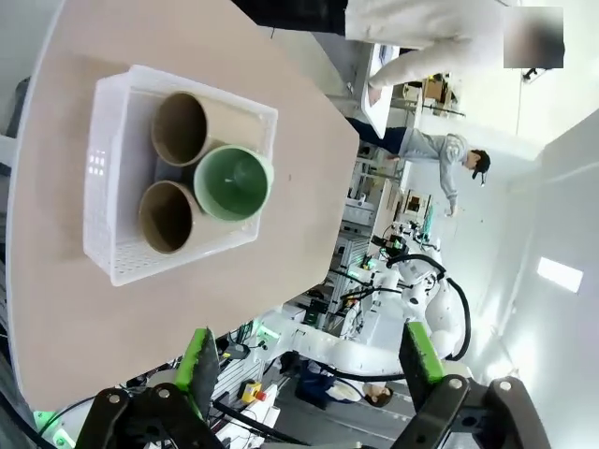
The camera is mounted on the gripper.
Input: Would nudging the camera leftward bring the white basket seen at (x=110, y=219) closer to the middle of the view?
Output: yes
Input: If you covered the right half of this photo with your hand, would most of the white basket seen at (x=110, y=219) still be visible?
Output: yes
